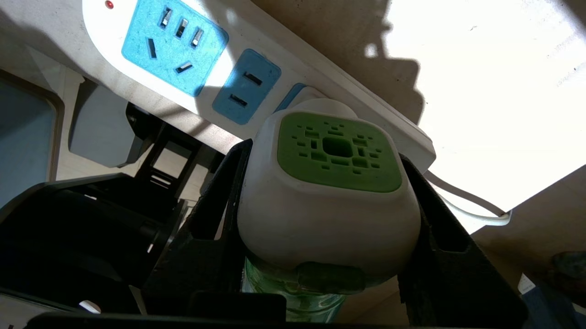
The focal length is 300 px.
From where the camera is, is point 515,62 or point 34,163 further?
point 34,163

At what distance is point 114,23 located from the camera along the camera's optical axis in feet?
0.390

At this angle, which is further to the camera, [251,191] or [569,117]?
[569,117]

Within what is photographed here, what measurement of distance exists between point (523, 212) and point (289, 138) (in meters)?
1.495

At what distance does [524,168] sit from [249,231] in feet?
0.704

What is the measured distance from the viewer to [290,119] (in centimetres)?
9.3

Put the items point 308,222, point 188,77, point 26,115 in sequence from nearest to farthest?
point 308,222 < point 188,77 < point 26,115

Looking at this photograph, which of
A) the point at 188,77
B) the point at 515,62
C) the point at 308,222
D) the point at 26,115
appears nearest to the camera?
the point at 308,222

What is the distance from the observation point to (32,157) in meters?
1.014

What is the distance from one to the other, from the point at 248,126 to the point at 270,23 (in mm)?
47

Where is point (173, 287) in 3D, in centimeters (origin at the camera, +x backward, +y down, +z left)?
(-6.3, 2.6, 2.6)

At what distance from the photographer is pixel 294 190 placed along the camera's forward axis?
0.073m

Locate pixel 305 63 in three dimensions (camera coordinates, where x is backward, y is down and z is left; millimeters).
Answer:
(-125, -43, -4)

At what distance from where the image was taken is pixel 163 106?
0.190 meters

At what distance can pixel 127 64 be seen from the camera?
129 millimetres

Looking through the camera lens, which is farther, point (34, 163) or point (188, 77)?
point (34, 163)

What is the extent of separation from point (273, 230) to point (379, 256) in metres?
0.028

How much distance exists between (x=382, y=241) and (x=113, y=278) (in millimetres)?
349

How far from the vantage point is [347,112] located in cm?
11.4

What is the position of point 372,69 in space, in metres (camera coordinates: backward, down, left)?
(-0.169, -0.055, -0.044)

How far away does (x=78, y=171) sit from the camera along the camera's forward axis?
1.217 meters

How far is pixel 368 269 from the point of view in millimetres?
76

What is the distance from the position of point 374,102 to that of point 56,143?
1361mm
